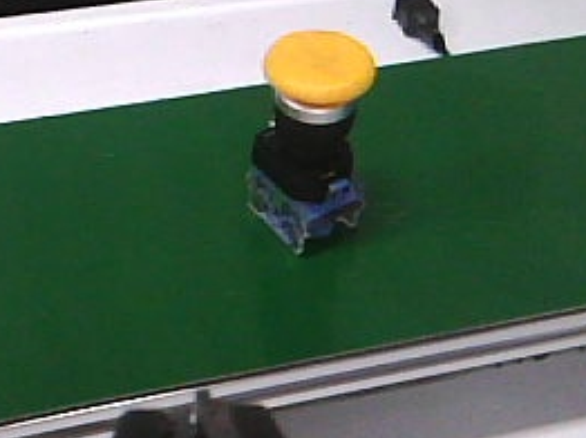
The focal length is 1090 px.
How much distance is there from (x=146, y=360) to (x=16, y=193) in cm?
9.7

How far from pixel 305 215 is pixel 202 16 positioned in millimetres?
275

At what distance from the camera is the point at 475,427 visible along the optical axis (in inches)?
17.60

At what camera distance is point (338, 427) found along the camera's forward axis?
17.35 inches

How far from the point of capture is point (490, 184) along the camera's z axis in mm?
442

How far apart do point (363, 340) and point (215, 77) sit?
0.253 m

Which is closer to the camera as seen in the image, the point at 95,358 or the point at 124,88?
the point at 95,358

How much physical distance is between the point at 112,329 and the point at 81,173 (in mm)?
81

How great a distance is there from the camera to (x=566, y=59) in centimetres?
50.6

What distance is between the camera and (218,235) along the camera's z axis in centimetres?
41.0

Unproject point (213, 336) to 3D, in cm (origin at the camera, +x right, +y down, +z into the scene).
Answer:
(-2.7, 4.0, 37.6)

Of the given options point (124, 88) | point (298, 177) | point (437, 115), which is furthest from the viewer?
point (124, 88)

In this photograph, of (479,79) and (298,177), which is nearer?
(298,177)

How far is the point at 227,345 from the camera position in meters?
0.374

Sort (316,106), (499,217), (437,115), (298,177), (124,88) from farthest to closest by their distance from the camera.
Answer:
(124,88), (437,115), (499,217), (298,177), (316,106)

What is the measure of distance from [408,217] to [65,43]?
266 mm

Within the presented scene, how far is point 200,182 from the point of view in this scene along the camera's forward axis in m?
0.430

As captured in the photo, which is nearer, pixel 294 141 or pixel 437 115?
pixel 294 141

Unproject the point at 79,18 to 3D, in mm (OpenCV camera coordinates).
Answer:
(-122, -115, 623)

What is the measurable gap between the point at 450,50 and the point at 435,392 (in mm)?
238

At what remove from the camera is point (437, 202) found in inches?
17.03

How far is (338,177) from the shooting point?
0.389 m

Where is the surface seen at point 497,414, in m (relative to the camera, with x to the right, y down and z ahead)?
(0.082, 0.079, 0.452)
